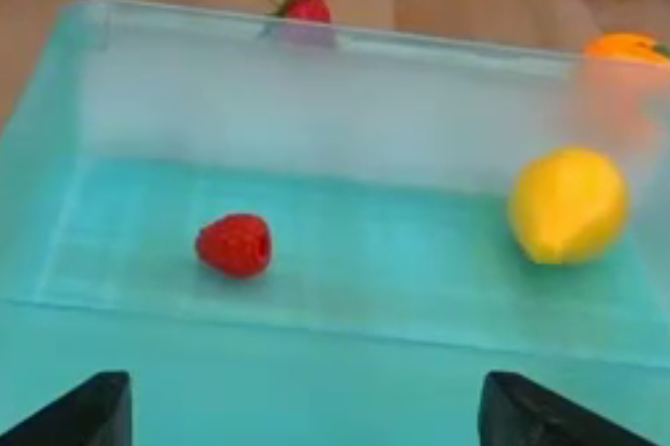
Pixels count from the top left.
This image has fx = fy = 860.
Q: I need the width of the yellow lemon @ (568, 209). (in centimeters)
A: 4.4cm
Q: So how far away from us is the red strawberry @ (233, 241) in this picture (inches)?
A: 12.1in
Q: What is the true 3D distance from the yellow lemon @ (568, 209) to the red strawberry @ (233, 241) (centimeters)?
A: 12.7cm
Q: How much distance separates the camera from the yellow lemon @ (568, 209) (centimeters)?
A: 32.0cm
